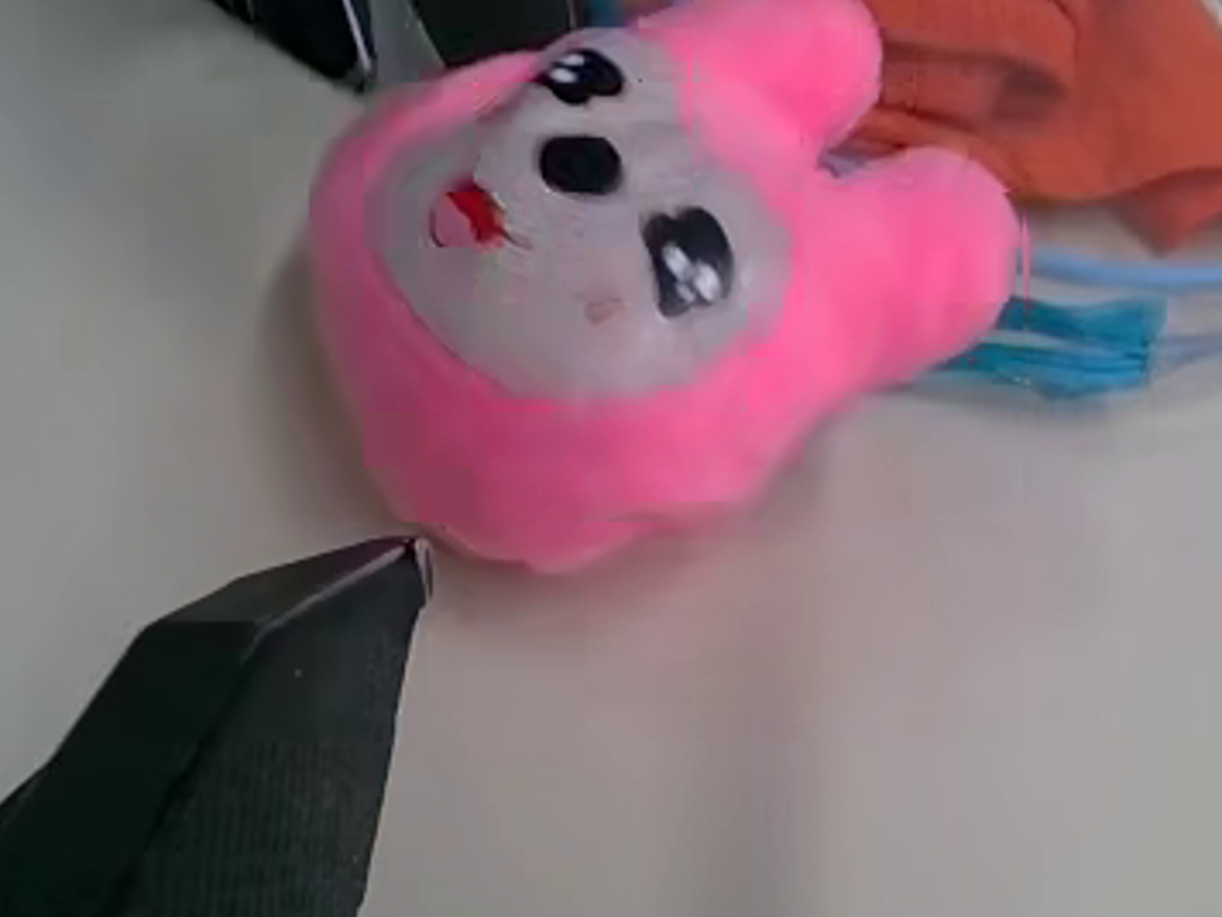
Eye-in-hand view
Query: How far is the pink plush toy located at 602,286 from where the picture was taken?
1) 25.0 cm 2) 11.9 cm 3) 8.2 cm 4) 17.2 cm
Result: 4) 17.2 cm
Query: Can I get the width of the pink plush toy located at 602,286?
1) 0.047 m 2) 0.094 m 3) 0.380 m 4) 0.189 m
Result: 2) 0.094 m
